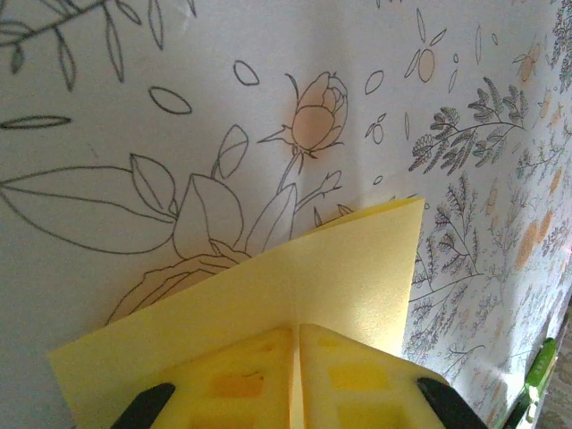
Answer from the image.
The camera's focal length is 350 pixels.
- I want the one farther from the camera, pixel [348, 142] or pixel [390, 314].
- Pixel [390, 314]
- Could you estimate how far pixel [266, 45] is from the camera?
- 6.6 centimetres
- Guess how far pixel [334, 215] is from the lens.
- 9.3 centimetres
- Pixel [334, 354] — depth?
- 7.3 centimetres
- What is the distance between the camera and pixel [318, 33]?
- 7.3 centimetres
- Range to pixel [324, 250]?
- 9.2 centimetres
